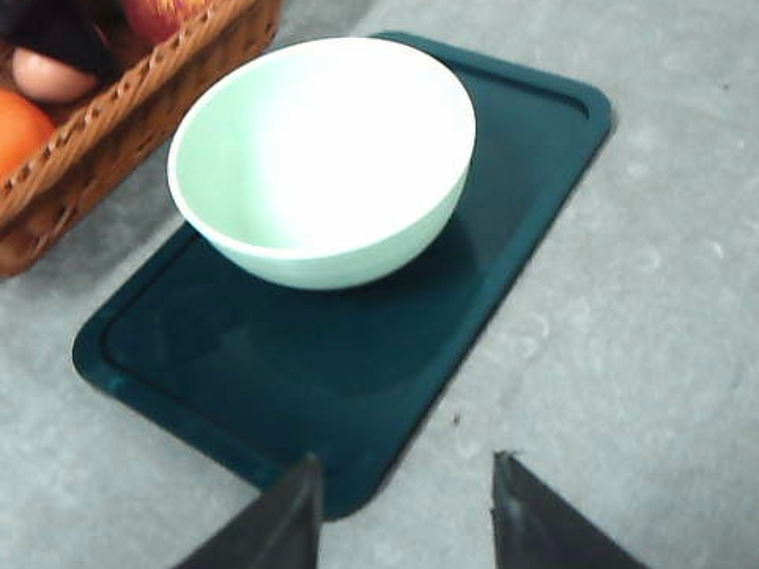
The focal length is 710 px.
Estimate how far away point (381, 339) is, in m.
0.316
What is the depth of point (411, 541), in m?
0.270
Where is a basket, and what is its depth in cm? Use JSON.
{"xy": [104, 134], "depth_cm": 33.6}
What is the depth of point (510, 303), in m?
0.323
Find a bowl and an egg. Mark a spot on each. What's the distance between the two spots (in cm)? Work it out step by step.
Bowl: pixel (318, 163), depth ≈ 36.2 cm
Egg: pixel (49, 81), depth ≈ 39.2 cm
Gap across the image ≈ 15.9 cm
Depth gap = 39.2 − 36.2 = 3.0 cm
Straight-line distance = √(gap across the image² + depth gap²) = √(15.9² + 3.0²) = 16.2 cm
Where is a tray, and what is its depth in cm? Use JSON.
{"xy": [262, 372], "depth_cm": 31.4}
